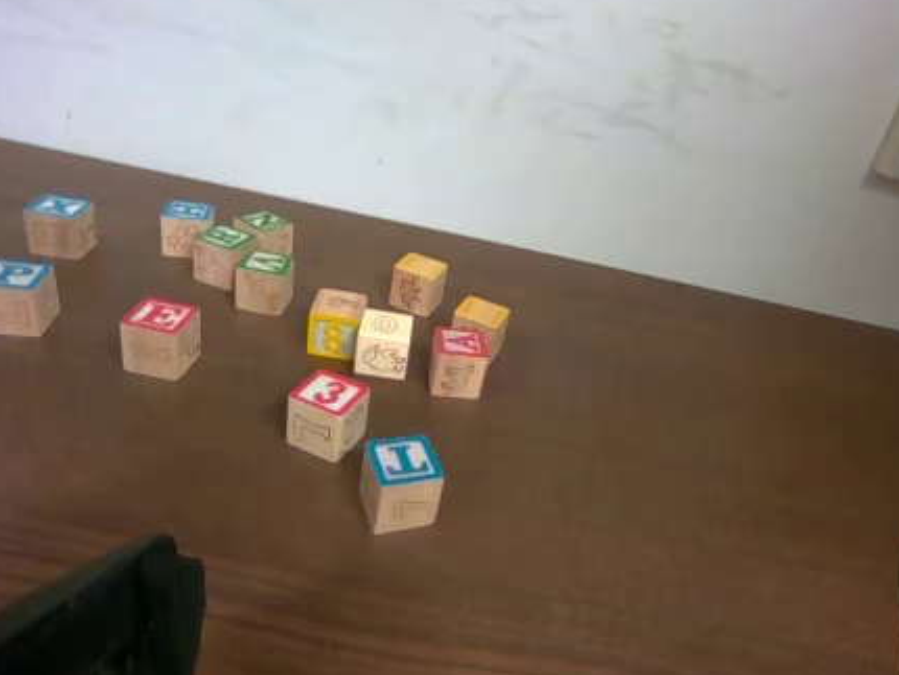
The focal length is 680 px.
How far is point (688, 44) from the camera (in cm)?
54.0
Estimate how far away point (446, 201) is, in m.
0.605
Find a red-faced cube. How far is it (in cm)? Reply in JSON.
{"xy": [331, 400], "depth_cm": 33.2}
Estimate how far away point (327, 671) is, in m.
0.249
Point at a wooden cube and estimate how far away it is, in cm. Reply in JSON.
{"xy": [159, 327], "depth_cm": 35.2}
